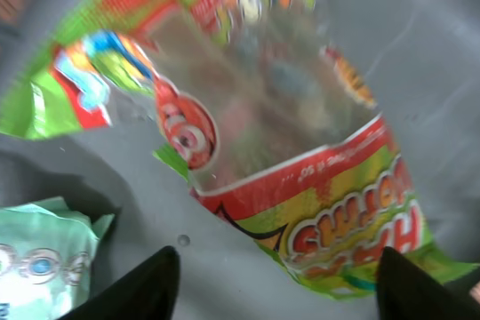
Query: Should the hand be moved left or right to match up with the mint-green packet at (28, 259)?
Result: Left
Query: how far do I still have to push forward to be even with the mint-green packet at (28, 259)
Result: Approximately 19 mm
